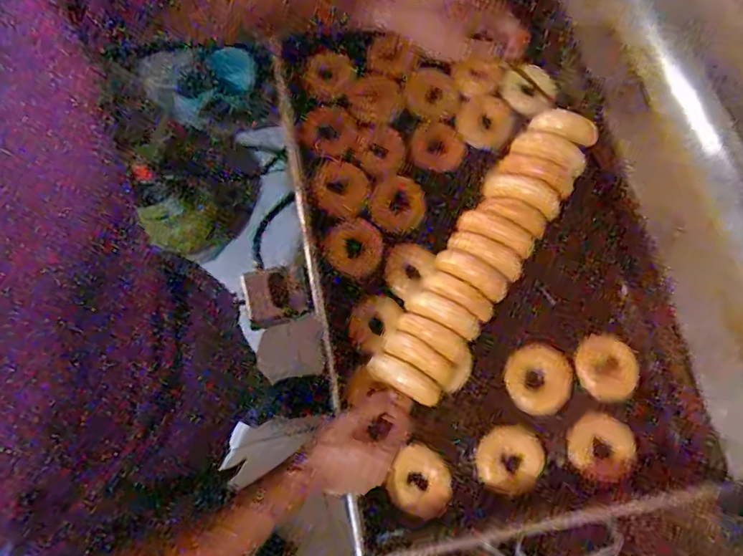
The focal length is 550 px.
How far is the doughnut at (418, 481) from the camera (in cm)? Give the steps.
Endpoints: (436, 453), (404, 512)
Real size: about 9.3 cm
Size in pixels = sqrt((436 - 404)^2 + (512 - 453)^2) = 67 px
Depth = focal length * real size / size in pixels = 550 * 9.3 / 67 = 76.3 cm
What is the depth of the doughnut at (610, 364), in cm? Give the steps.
Endpoints: (605, 334), (605, 402)
Real size: about 9.8 cm
Size in pixels = 402 - 334 = 68 px
Depth = focal length * real size / size in pixels = 550 * 9.8 / 68 = 79.3 cm
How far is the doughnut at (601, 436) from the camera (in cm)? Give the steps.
Endpoints: (566, 448), (637, 448)
Real size: about 9.8 cm
Size in pixels = 637 - 566 = 71 px
Depth = focal length * real size / size in pixels = 550 * 9.8 / 71 = 75.9 cm
